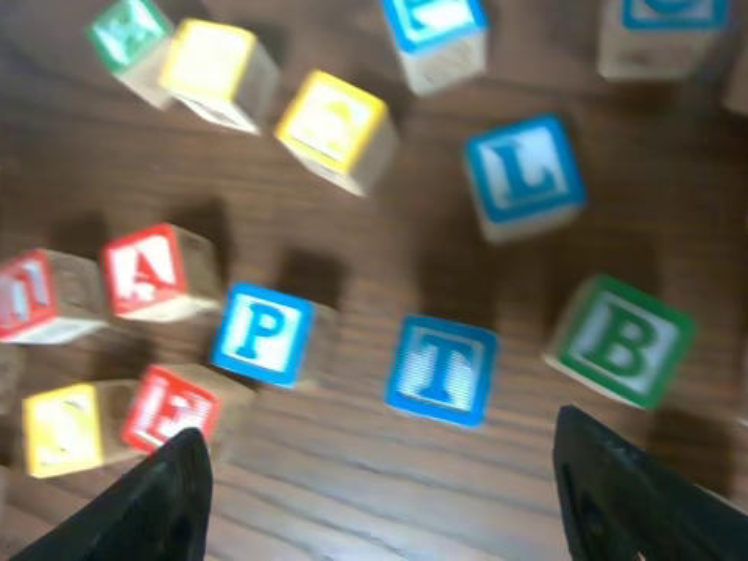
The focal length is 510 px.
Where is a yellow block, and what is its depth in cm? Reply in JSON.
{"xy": [64, 451], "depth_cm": 18.4}
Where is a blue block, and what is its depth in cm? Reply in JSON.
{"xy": [444, 357], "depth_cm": 15.8}
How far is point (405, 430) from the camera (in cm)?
18.7
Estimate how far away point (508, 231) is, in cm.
17.2
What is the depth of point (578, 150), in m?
0.188
